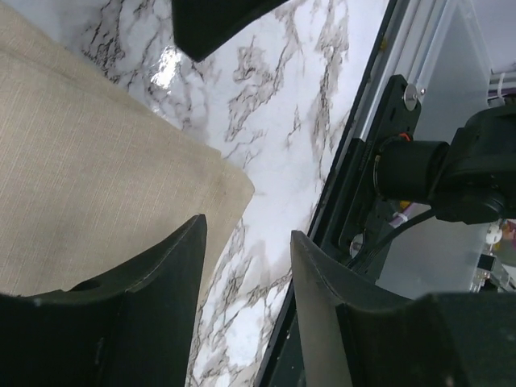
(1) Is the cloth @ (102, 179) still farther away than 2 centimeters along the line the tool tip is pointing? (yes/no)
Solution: Yes
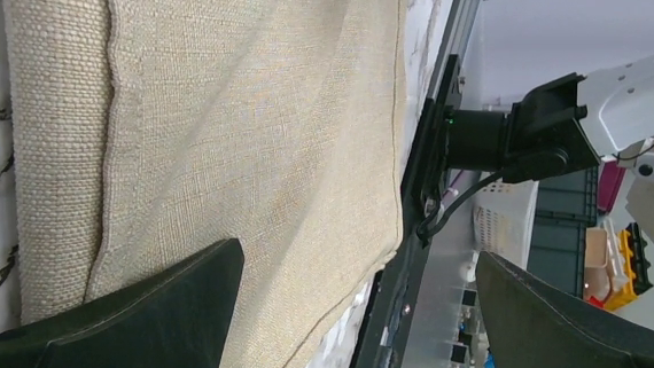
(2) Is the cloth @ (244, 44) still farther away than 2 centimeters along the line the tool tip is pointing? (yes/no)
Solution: Yes
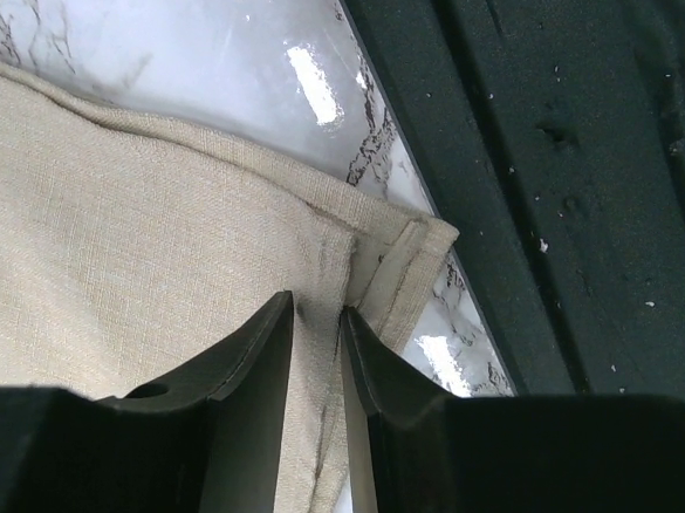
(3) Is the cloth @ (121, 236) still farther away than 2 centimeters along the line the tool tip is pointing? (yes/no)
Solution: Yes
